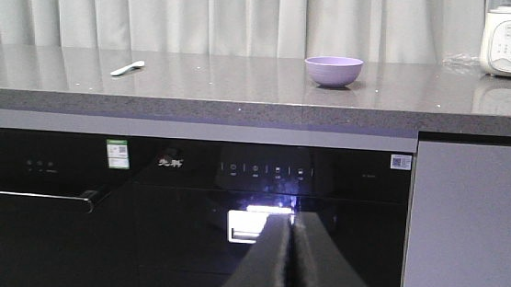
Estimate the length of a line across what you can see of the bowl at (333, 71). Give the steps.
Real span ≈ 11.4 cm
Edges: (308, 71), (359, 71)
Span in pixels = 359 - 308 = 51 px
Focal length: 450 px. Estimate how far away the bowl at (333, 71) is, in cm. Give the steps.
Distance from the camera = focal length · real span / span in pixels = 450 · 11.4 / 51 = 100.6 cm
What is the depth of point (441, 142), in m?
0.866
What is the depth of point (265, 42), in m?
1.491
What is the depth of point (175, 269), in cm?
102.8
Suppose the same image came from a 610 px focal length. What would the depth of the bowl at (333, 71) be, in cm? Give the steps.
Distance from the camera = focal length · real span / span in pixels = 610 · 11.4 / 51 = 136.4 cm
